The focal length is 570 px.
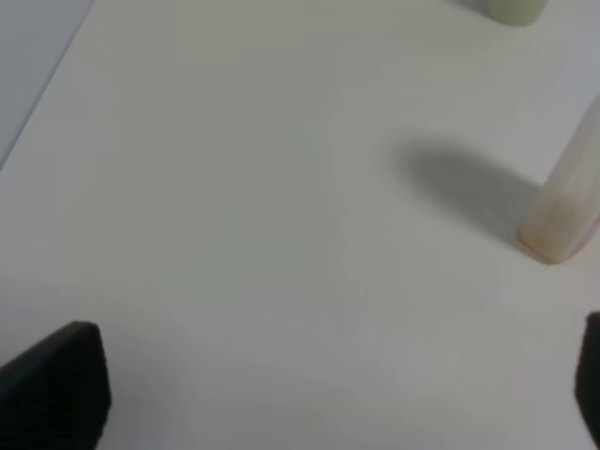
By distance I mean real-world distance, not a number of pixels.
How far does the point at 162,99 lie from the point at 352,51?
0.175m

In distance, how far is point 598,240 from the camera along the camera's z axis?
38.3 cm

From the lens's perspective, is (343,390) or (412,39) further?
(412,39)

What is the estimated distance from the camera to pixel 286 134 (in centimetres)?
44.5

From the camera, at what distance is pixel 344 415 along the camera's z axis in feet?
0.993

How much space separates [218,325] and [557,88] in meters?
0.351

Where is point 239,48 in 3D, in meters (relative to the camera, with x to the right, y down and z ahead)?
(-0.053, -0.156, 0.514)

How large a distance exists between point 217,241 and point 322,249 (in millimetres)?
70

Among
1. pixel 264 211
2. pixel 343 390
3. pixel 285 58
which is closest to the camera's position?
pixel 343 390

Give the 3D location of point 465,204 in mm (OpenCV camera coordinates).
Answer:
(116, -12, 400)

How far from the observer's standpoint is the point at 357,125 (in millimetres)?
453

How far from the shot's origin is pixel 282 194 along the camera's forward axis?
15.91 inches

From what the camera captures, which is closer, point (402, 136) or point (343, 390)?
point (343, 390)

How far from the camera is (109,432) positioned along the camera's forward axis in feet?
0.966

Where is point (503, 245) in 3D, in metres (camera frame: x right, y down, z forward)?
(0.135, 0.015, 0.379)

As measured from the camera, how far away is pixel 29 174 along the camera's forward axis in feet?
1.352

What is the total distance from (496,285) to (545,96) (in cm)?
20.6

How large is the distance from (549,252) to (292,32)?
0.304 m

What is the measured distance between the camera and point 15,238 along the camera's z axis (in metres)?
0.375

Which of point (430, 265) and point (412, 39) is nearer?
point (430, 265)

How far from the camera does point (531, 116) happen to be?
1.519 feet

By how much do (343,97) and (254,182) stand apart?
0.391ft

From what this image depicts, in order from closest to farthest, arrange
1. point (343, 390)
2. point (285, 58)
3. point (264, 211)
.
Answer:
point (343, 390) < point (264, 211) < point (285, 58)
